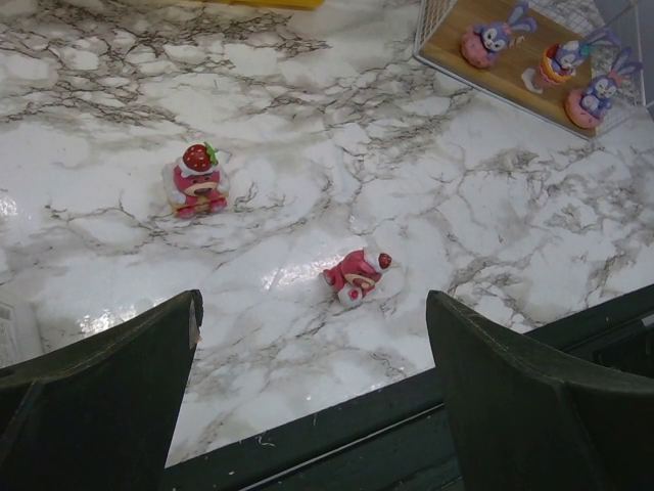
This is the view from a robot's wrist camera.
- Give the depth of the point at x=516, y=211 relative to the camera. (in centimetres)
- 49.3 centimetres
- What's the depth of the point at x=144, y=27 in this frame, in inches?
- 15.5 inches
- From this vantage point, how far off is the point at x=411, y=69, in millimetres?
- 501 millimetres
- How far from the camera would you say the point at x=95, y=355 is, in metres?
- 0.087 metres
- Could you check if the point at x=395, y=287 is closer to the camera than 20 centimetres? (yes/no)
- No
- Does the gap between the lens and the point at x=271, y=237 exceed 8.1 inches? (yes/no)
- Yes
